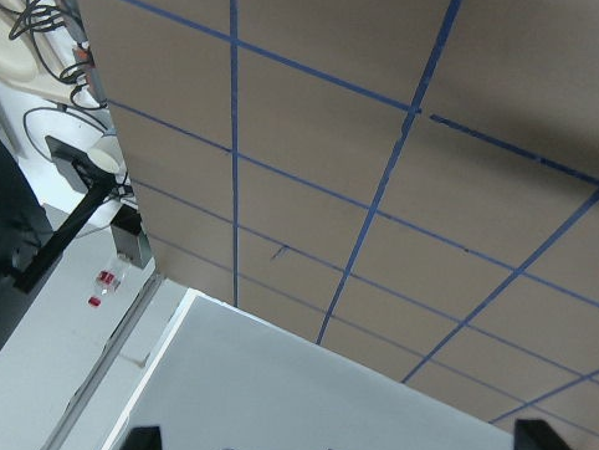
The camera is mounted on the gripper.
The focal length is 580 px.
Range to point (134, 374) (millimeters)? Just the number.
2386
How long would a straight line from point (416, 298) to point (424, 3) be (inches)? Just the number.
25.1
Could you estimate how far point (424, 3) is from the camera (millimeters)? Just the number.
576
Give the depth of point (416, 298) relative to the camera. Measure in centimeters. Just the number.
109.2
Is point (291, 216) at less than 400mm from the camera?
No
